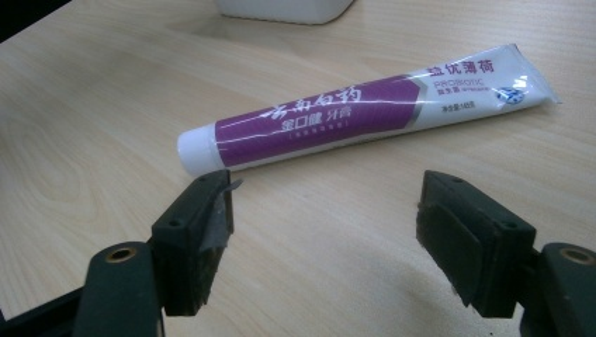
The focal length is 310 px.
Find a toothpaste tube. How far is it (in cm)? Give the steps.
Location: (485, 84)
Endpoints: (177, 148), (538, 72)
Size in pixels = sqrt((538 - 177)^2 + (148 - 72)^2) = 369 px
Actual size: about 19.7 cm
Distance from the camera = focal length * actual size / size in pixels = 310 * 19.7 / 369 = 16.6 cm
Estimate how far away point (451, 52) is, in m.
0.202
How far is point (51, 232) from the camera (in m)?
0.195
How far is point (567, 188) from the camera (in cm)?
13.4
